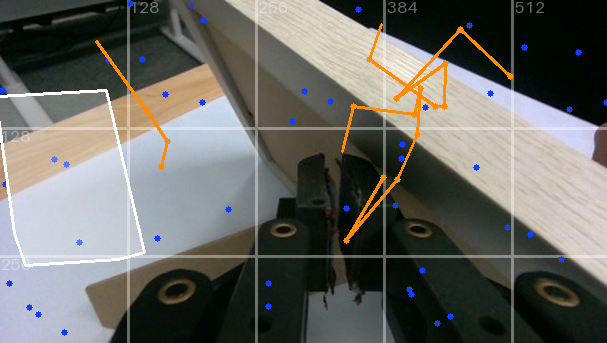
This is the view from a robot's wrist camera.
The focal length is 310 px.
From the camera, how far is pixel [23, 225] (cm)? 23.8 centimeters
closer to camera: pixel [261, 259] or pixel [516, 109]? Pixel [261, 259]
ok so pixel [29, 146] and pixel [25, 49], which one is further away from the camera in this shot Pixel [25, 49]
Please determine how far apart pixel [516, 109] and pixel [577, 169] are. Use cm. 40.2 centimeters
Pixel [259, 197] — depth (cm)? 27.6 centimeters
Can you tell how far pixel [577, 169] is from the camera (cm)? 8.1 centimeters
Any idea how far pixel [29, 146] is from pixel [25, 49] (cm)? 158.2 centimeters
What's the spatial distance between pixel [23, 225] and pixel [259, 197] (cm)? 18.3 centimeters
